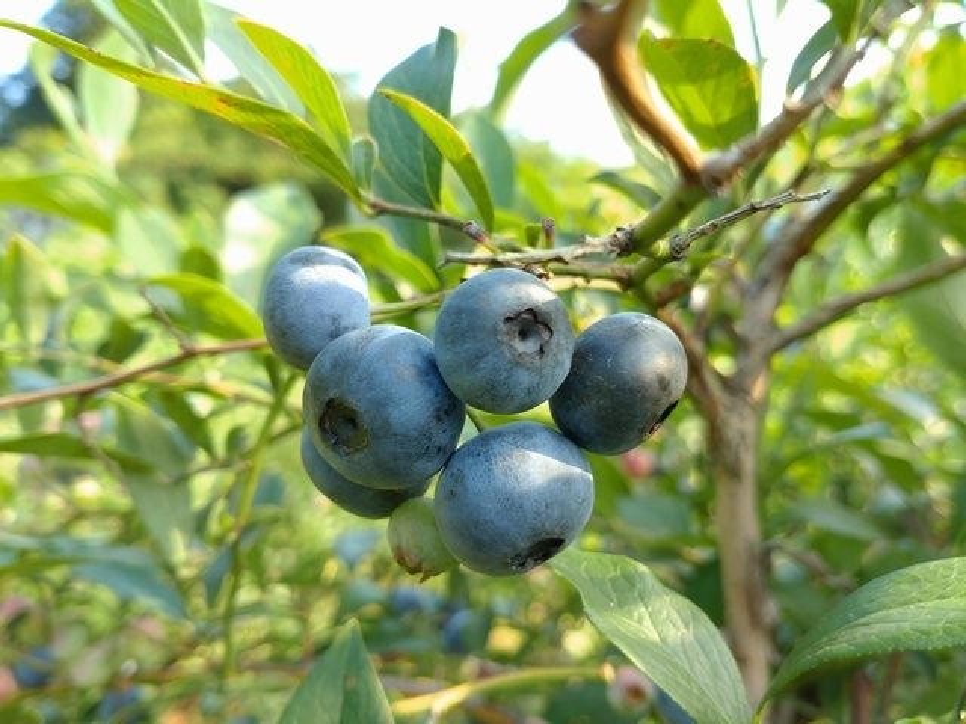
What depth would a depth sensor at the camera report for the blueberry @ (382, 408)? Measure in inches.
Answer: 5.8
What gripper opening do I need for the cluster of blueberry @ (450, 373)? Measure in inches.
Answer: 1.5
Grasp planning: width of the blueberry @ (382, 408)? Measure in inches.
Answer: 0.6
